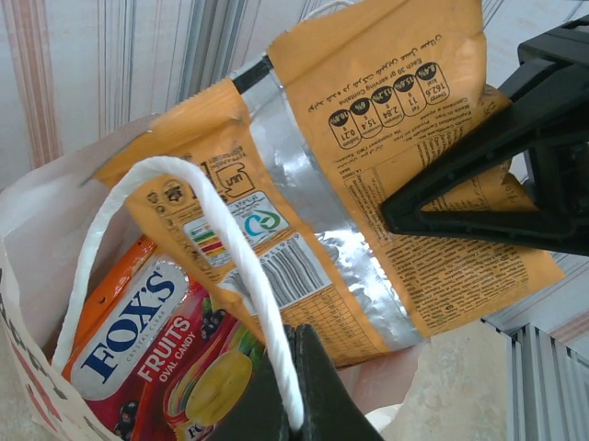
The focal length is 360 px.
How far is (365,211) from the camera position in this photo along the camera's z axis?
143 millimetres

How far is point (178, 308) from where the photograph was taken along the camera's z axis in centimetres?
24.4

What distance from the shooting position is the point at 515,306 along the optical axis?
0.625m

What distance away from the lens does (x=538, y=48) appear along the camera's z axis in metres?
0.132

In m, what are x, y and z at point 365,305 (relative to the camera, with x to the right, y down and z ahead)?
(0.034, 0.039, 0.161)

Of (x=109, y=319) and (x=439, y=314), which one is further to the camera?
(x=109, y=319)

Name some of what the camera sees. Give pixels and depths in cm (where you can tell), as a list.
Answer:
- white loop handle (235, 243)
- red candy bag (153, 354): 23.4 cm
- large orange pouch (368, 156): 13.2 cm

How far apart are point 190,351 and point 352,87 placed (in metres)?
0.196

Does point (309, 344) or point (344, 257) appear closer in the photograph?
point (309, 344)

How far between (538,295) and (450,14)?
0.638m

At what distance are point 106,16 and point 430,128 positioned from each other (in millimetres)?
469

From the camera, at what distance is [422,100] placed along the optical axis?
12.3 centimetres

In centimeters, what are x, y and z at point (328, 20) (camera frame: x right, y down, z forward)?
(1.2, -6.5, 11.8)

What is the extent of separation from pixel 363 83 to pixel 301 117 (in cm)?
2.4

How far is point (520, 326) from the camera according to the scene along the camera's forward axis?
0.635 meters

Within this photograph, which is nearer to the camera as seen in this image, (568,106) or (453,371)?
(568,106)

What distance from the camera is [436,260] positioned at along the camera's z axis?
152 mm

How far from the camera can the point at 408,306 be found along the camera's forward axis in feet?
0.528
